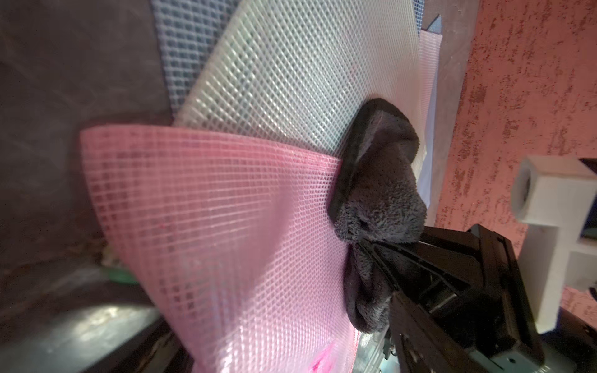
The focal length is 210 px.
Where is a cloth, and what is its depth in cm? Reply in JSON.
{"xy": [378, 193], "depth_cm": 13.8}
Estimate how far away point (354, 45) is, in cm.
12.4
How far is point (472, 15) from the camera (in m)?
0.410
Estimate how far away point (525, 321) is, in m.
0.119
